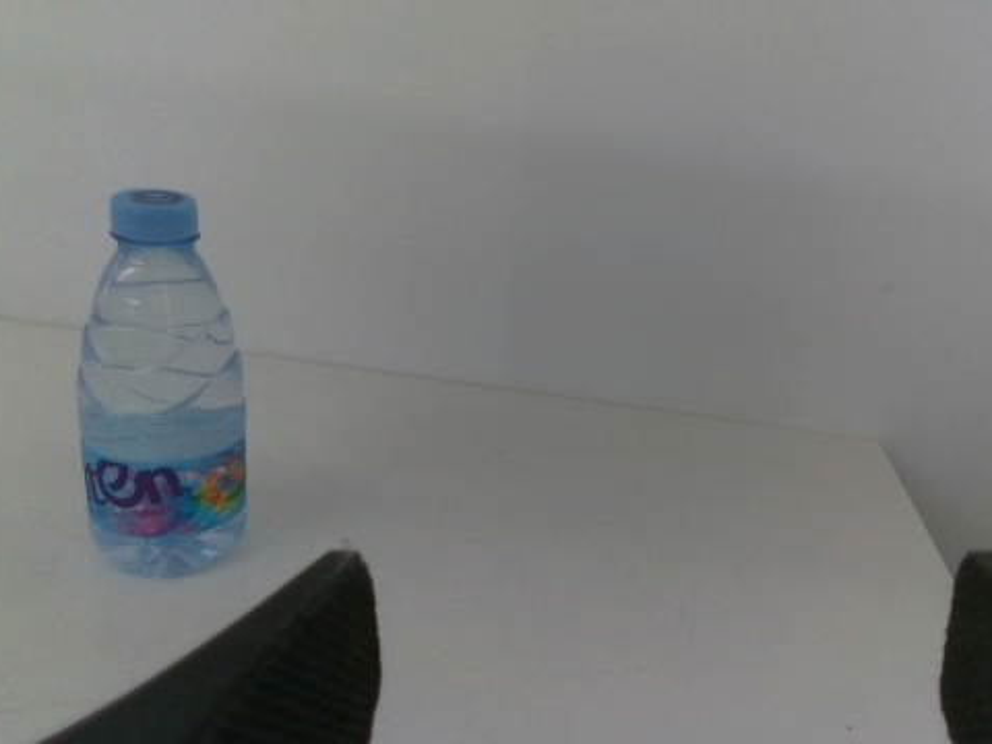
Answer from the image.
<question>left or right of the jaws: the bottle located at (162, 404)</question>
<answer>The bottle located at (162, 404) is positioned to the gripper's left.</answer>
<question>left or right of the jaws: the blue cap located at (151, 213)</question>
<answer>The blue cap located at (151, 213) is positioned to the gripper's left.</answer>
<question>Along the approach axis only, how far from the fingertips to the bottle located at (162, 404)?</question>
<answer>Looking down the gripper's axis, the fingertips are behind the bottle located at (162, 404) by 252 millimetres.</answer>
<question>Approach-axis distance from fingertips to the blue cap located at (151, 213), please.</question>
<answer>The fingertips would draw level with the blue cap located at (151, 213) after a forward move of 263 millimetres.</answer>
